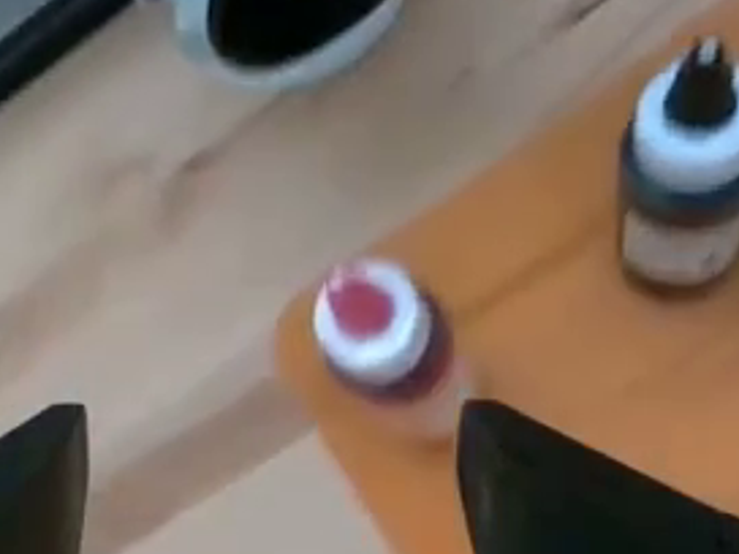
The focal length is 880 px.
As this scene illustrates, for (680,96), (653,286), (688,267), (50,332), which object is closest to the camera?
(680,96)

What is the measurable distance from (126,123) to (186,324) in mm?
105

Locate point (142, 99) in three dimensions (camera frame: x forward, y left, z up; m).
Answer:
(0.392, 0.103, 0.081)

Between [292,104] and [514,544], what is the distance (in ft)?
0.972

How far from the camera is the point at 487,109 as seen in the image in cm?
34.2

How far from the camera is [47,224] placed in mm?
385

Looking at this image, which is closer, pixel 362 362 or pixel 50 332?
pixel 362 362

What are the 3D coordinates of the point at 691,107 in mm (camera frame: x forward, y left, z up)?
(217, -71, 38)

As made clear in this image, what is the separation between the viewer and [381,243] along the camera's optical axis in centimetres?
33.6

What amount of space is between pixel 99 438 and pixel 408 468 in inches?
4.97

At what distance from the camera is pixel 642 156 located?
0.229m

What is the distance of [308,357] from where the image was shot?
329mm

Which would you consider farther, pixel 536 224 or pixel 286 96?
pixel 286 96

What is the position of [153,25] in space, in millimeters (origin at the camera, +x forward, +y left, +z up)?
(405, 101, 118)

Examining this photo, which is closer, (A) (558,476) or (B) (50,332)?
(A) (558,476)

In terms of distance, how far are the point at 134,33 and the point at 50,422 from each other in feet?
1.140

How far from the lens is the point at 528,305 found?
12.36 inches

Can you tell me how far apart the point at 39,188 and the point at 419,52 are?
18.2 cm

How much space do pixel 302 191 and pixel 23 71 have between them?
16.7 cm

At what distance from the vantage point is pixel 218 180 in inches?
14.41

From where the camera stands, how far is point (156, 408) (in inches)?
13.36

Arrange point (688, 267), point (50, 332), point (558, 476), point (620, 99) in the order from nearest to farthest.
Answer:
point (558, 476), point (688, 267), point (620, 99), point (50, 332)

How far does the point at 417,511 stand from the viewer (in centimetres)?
30.0
